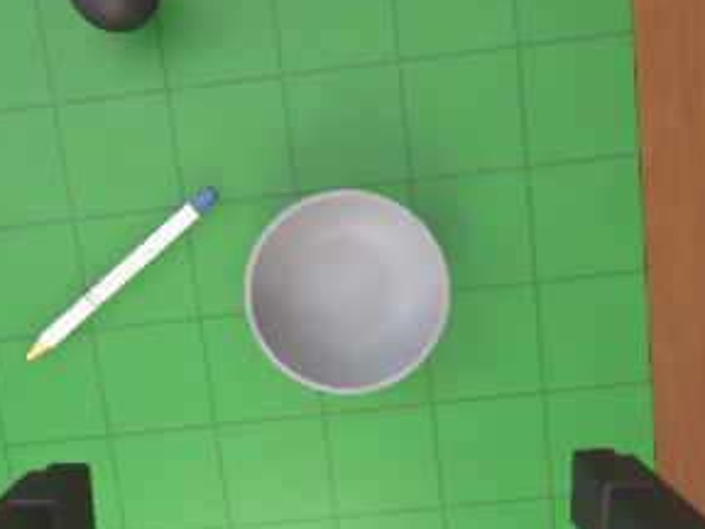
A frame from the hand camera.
What lateral offset separates the bowl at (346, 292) from the gripper's fingertips?
0.7 cm to the right
Compute the lateral displacement of the pen from the center of the fingertips.
1) 10.6 cm to the left
2) 10.6 cm to the right
1
The surface at (493, 300) closer than 10 cm to the fingertips?
1) Yes
2) No
2
Robot, how far forward along the gripper's axis is the pen from your fingertips?
1) 19.7 cm
2) 4.8 cm
3) 12.3 cm
4) 7.7 cm
1
